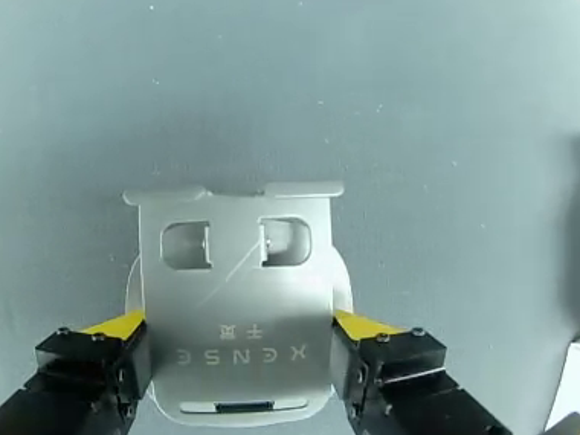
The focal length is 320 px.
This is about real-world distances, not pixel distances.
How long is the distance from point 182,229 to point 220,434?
147 mm

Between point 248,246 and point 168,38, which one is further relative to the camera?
point 168,38

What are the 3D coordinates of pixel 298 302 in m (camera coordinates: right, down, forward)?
(0.003, 0.028, 0.102)

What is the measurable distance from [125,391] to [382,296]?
0.15 m

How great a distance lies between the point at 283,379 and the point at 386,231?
10.9cm

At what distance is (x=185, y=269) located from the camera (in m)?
0.10

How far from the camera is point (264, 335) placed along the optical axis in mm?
100

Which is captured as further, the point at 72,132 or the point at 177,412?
the point at 72,132

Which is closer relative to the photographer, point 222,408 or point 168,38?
point 222,408

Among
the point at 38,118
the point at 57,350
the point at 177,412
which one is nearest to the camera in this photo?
the point at 57,350

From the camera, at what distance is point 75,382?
6.0cm

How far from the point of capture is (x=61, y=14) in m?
0.16

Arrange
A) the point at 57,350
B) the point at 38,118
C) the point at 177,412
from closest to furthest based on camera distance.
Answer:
the point at 57,350 < the point at 177,412 < the point at 38,118

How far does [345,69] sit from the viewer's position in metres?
0.18

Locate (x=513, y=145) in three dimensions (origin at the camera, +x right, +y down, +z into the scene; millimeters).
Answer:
(173, -50, 197)

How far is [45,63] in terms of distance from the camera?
6.18 inches

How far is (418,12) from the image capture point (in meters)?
0.19

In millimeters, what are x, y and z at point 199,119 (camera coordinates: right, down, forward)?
(-50, -55, 170)

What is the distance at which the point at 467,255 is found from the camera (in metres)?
0.19

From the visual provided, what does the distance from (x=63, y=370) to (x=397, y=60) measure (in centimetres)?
23.2

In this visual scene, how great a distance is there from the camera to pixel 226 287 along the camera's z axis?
98 millimetres

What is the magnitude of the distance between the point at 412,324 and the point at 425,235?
5.4 centimetres

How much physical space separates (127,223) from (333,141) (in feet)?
0.41
